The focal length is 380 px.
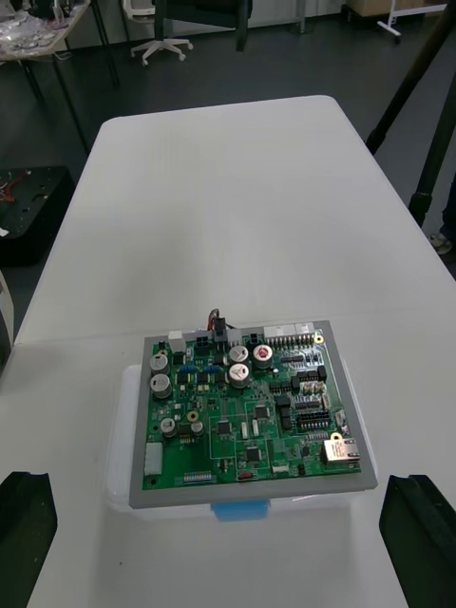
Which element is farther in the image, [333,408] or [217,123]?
[217,123]

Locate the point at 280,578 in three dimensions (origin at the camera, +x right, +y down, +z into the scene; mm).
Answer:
(57, 268, 362)

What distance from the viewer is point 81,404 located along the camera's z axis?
50.0 centimetres

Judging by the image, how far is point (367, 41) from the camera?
12.678ft

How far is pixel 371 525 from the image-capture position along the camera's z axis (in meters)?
0.385

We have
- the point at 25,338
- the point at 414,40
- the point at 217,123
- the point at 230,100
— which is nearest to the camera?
the point at 25,338

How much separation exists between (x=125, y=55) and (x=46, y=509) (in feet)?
16.985

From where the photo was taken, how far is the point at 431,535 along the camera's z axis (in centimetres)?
7.6

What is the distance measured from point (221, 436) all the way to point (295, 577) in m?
0.179

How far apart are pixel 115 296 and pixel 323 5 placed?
532.3 centimetres

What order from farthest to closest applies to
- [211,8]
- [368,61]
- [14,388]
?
[368,61] → [14,388] → [211,8]

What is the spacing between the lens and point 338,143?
0.940 metres

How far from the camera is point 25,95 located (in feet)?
11.754

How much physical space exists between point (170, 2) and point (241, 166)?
0.453m

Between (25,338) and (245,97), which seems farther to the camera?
(245,97)

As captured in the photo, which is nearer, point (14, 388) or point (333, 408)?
point (333, 408)

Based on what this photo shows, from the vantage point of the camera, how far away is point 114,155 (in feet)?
3.281

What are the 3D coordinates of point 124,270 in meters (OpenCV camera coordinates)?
(-0.178, -0.063, 0.681)

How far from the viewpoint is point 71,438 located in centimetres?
46.9

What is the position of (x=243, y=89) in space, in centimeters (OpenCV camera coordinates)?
(18.4, -189.2, 325.6)

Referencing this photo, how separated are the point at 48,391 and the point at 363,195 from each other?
27.44 inches

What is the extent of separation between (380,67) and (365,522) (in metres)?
3.982

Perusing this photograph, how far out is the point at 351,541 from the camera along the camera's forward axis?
37.7 centimetres
